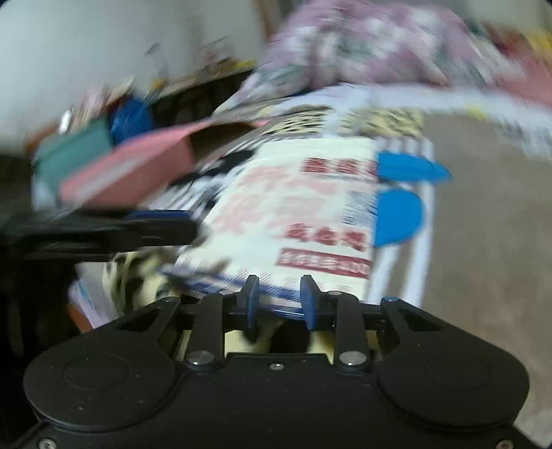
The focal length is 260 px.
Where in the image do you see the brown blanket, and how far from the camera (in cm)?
[482,241], 14.9 cm

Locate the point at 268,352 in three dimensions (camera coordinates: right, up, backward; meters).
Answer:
(-0.005, -0.077, -0.140)

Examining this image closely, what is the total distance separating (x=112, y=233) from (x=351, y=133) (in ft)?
1.256

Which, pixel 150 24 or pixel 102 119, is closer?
pixel 102 119

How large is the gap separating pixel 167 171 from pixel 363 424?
1.458 feet

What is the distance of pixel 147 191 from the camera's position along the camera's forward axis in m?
0.384

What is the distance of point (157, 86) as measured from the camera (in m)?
1.667

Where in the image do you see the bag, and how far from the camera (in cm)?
[303, 207], 23.3 cm

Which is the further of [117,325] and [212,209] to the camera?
[212,209]

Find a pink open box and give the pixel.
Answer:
(131, 165)

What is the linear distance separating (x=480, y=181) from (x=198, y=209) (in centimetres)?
32.3

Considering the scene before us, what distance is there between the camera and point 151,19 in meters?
1.512

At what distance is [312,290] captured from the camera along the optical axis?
4.29 inches

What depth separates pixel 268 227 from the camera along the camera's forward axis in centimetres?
22.4

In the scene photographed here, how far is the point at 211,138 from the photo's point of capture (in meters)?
0.524

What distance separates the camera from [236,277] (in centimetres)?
18.8

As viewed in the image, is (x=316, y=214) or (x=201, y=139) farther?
(x=201, y=139)

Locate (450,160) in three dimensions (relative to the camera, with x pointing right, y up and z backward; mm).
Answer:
(214, 78, -259)

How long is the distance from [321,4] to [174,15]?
5.668 ft

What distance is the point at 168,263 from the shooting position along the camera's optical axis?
0.748ft
